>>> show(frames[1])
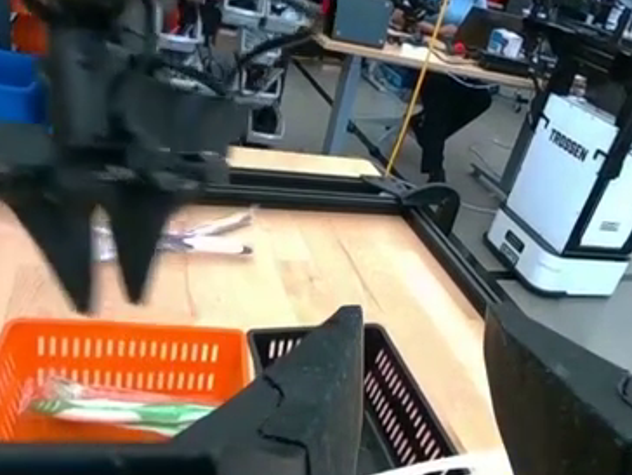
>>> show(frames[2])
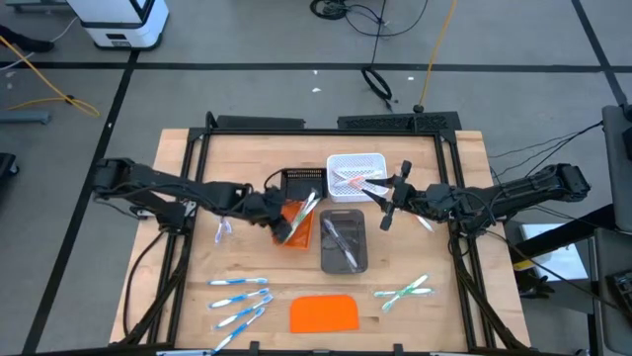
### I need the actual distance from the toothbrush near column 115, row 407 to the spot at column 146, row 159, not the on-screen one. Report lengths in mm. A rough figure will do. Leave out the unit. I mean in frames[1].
157

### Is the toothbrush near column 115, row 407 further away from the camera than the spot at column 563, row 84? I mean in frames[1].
Nope

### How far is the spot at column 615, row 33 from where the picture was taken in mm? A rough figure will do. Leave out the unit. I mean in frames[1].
1860

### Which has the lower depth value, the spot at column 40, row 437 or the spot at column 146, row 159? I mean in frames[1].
spot at column 146, row 159

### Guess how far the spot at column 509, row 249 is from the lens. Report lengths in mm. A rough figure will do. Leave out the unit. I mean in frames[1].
2491

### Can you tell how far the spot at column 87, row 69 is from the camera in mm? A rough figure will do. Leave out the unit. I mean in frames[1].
289

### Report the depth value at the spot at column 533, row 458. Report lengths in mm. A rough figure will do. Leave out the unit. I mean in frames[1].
79

